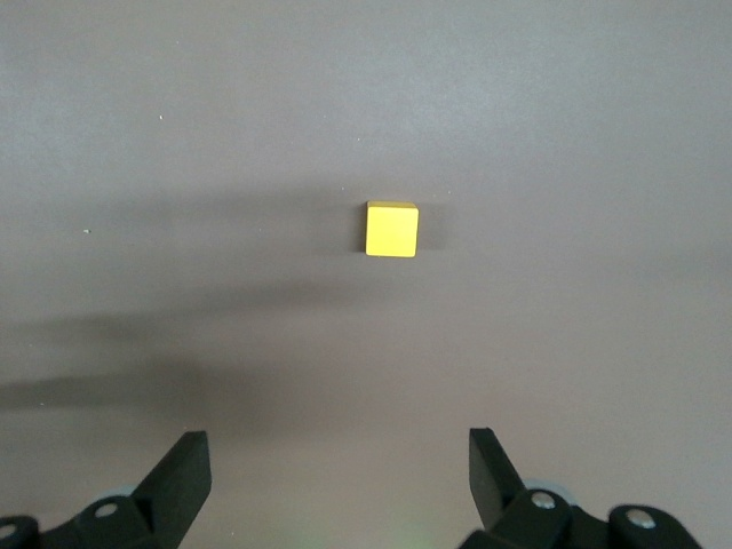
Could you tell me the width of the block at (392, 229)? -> 0.055 metres
